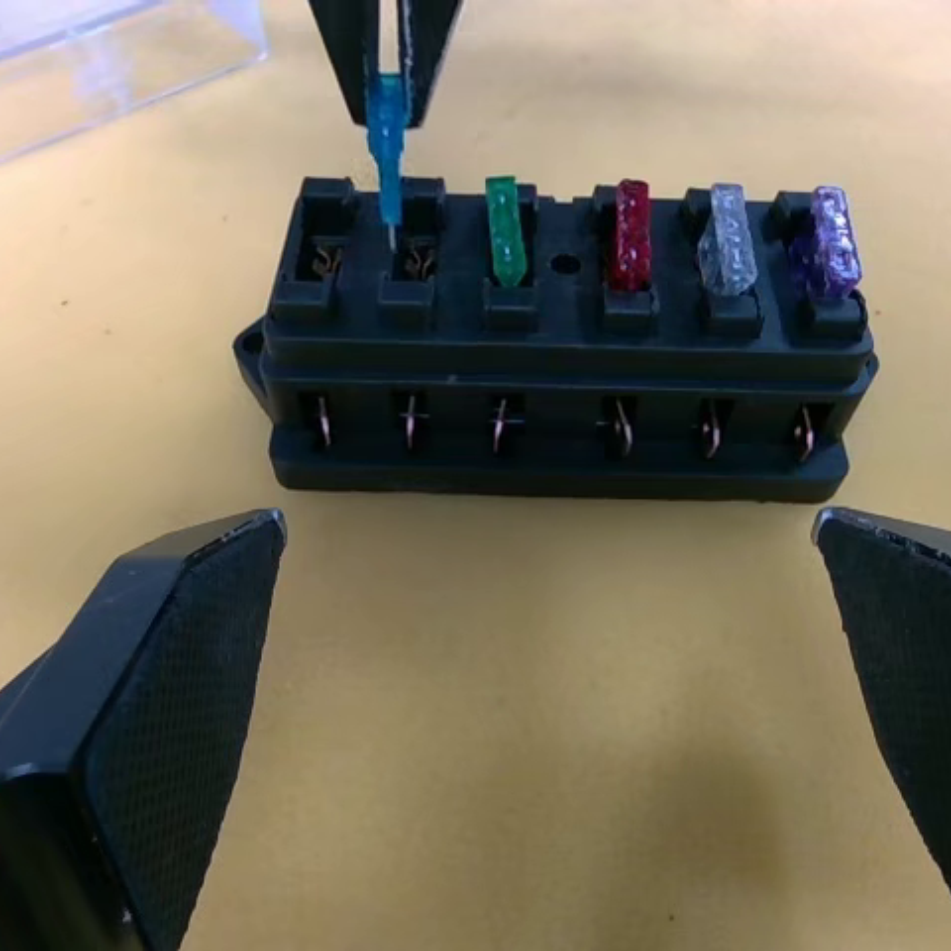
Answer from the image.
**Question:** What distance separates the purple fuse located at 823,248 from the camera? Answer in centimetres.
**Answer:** approximately 11.7 centimetres

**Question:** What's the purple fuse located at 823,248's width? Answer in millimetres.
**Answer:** approximately 10 millimetres

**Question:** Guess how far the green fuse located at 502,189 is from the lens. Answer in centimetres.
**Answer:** approximately 12.1 centimetres

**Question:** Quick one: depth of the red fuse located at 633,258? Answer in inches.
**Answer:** approximately 4.6 inches

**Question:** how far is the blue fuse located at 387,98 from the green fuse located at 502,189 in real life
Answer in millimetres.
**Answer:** approximately 23 millimetres

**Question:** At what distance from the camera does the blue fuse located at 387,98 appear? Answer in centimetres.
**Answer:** approximately 10.8 centimetres

